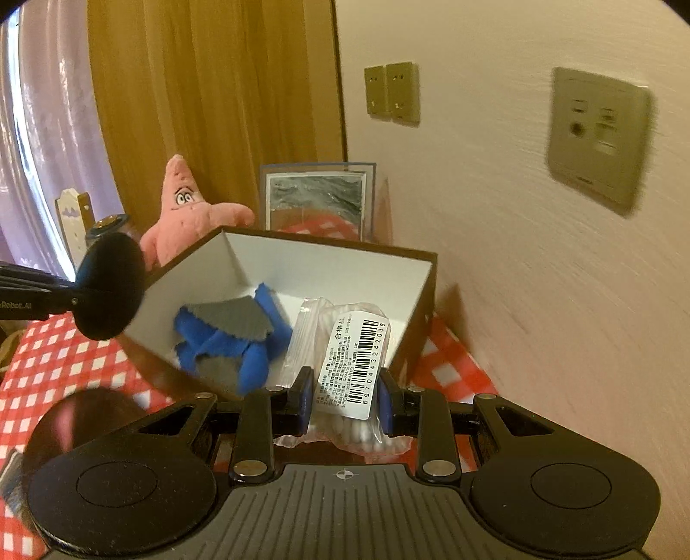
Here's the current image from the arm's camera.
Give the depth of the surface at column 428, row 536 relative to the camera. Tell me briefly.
Looks like 4.0 centimetres.
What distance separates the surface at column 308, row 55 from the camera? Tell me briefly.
The depth is 51.4 centimetres.
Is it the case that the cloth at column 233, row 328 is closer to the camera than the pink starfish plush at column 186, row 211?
yes
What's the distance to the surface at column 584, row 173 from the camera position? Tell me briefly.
Around 17.3 centimetres.
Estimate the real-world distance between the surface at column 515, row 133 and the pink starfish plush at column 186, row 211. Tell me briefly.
The distance is about 51.9 centimetres.
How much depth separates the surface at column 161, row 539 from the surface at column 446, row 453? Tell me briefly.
Roughly 2.9 centimetres.
